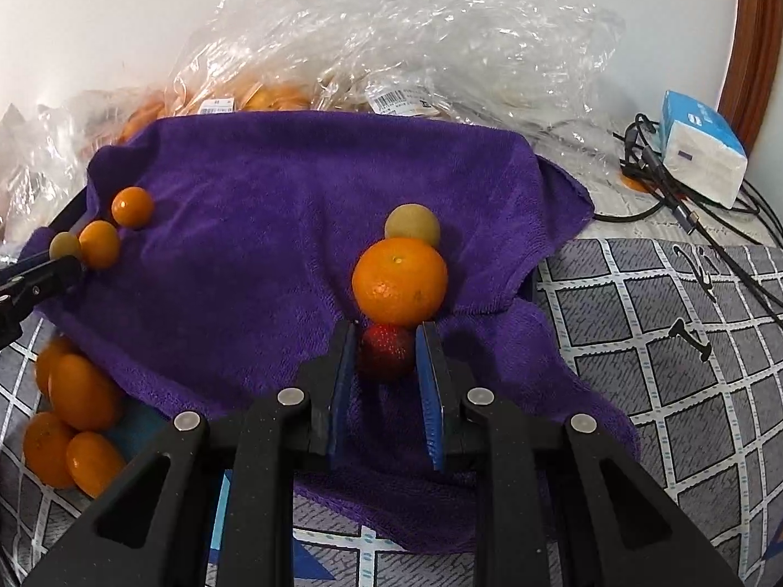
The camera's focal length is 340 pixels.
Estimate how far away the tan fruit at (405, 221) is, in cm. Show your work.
True size ≈ 2.6 cm
Endpoints: (386, 218), (440, 228)
Apparent size = √((440 − 386)² + (228 − 218)²) = 55 px
Distance = focal length × true size / apparent size = 340 × 2.6 / 55 = 16.1 cm
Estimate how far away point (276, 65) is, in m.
0.290
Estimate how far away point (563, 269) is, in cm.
16.5
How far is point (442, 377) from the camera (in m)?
0.086
